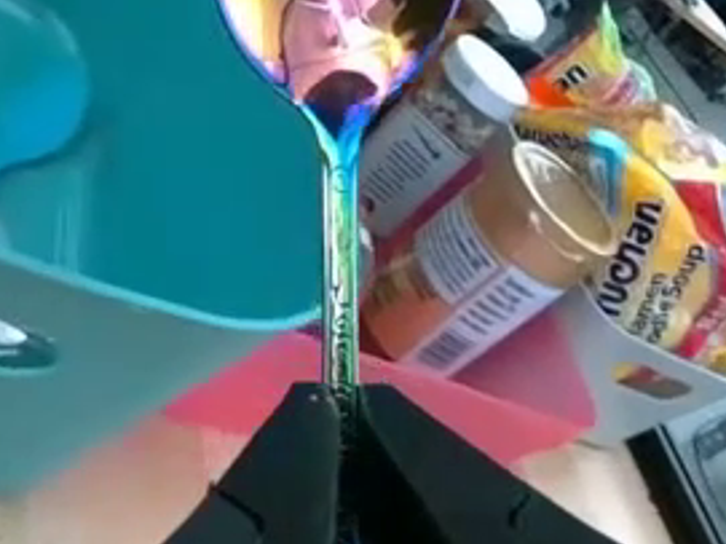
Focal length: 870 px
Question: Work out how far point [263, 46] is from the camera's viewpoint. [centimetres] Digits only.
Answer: 10.9

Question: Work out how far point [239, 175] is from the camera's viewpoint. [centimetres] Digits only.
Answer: 28.0

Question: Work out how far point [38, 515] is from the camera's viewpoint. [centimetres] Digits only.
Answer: 24.3

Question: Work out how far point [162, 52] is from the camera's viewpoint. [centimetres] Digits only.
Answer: 34.9

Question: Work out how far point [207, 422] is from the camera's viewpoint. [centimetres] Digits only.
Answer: 30.7

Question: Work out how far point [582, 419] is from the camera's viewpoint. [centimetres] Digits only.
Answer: 36.3

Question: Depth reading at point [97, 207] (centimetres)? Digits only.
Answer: 32.8

